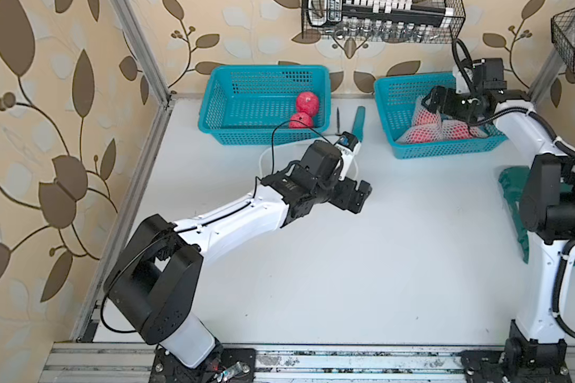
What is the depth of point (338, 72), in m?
1.19
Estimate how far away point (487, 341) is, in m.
0.79
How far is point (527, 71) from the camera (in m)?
1.17
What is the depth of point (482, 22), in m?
1.06
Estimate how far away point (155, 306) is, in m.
0.44
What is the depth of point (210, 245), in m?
0.48
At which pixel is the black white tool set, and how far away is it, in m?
(328, 4), 0.851 m
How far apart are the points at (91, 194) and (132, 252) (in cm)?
54.8
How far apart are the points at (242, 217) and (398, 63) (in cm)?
77.9
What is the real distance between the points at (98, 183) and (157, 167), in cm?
16.4
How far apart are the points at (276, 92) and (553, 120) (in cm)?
85.3
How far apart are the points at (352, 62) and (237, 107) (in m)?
0.38
